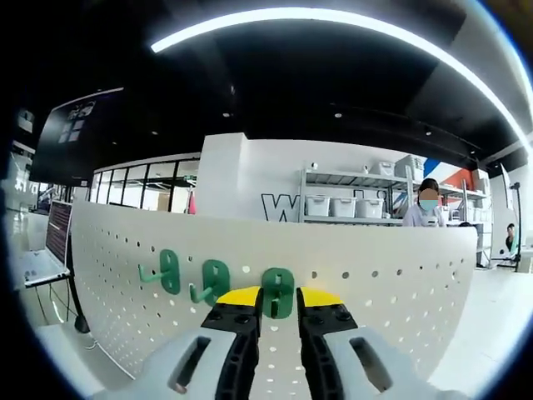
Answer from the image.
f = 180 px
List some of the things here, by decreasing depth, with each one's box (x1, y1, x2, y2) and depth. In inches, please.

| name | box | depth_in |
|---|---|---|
| grey metal shelf | [306, 169, 408, 192] | 92.8 |
| white storage bin | [370, 162, 395, 177] | 84.1 |
| white storage bin | [395, 155, 424, 182] | 81.1 |
| white storage bin | [306, 195, 331, 217] | 79.6 |
| white storage bin | [331, 198, 356, 218] | 79.6 |
| grey metal shelf | [303, 216, 402, 226] | 79.4 |
| white storage bin | [356, 199, 384, 218] | 78.4 |

